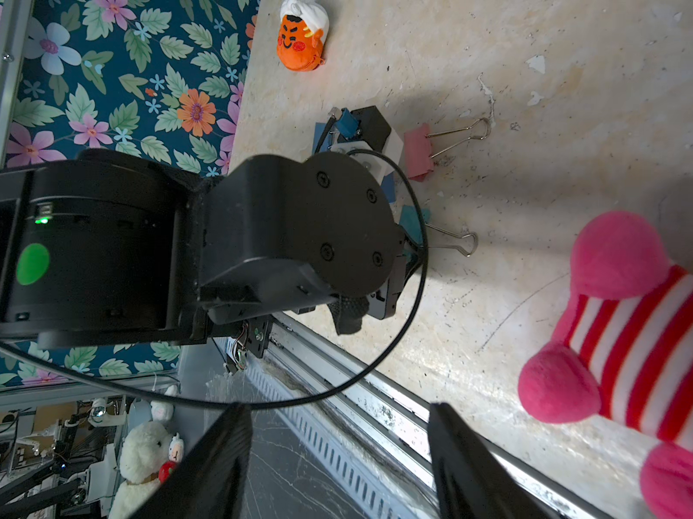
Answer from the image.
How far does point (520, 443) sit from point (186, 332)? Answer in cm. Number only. 24.5
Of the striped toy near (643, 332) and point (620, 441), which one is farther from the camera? point (620, 441)
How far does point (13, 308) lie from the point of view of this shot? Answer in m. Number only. 0.103
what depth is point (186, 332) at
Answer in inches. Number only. 5.3
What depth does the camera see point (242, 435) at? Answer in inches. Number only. 3.5
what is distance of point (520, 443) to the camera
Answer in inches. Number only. 8.9
